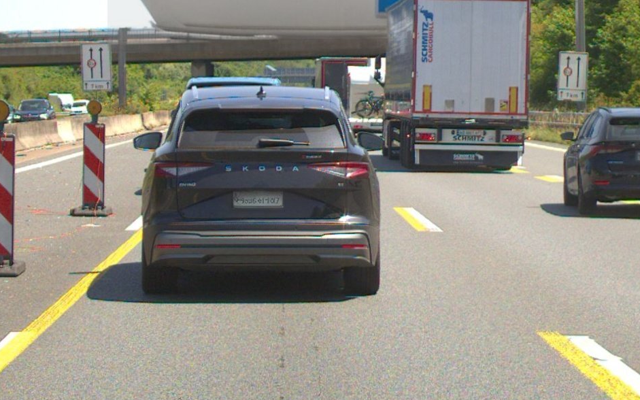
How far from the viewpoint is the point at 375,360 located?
13624 mm

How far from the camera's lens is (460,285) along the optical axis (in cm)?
1921

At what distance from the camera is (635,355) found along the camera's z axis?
1397cm

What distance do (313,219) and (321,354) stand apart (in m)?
2.97

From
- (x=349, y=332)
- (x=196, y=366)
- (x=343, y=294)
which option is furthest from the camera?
(x=343, y=294)

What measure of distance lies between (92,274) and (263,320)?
13.7 ft

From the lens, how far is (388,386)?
1241cm

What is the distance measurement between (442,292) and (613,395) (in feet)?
20.5

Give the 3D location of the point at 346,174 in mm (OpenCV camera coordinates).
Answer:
(189, -181, 16748)

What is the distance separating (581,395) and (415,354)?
200 centimetres

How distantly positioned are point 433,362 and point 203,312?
3454 mm

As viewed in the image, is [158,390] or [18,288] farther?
[18,288]

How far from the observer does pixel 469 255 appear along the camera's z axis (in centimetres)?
2268

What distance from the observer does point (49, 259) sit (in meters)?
21.6

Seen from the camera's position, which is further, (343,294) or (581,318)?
(343,294)

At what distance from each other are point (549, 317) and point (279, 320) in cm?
192

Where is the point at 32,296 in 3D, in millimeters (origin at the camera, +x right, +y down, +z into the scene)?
(-2177, 732, 17741)

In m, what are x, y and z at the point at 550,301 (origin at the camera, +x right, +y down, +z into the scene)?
(1.75, 0.76, 17.68)

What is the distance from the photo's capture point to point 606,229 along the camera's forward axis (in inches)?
1088

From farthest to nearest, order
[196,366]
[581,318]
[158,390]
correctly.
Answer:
[581,318], [196,366], [158,390]

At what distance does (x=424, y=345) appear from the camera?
14.2 metres

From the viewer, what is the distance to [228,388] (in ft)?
40.3

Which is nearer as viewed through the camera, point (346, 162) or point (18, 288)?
point (346, 162)
